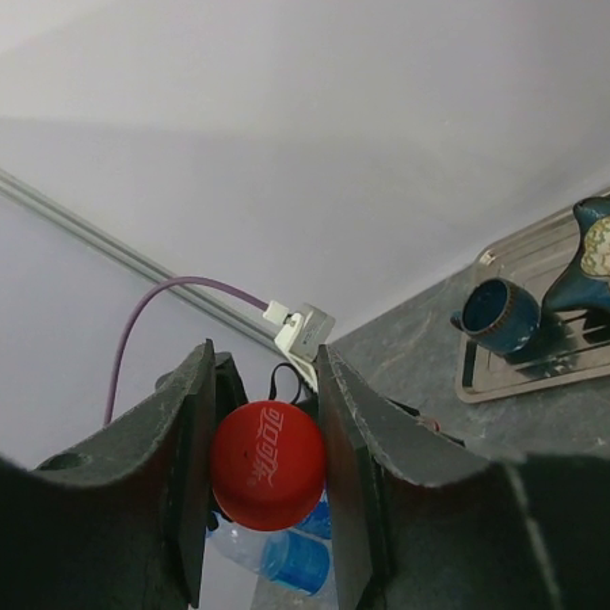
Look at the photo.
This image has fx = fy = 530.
* **range to the rectangular metal tray:** 0.707 m.
* **the dark blue glazed cup real width:** 0.087 m.
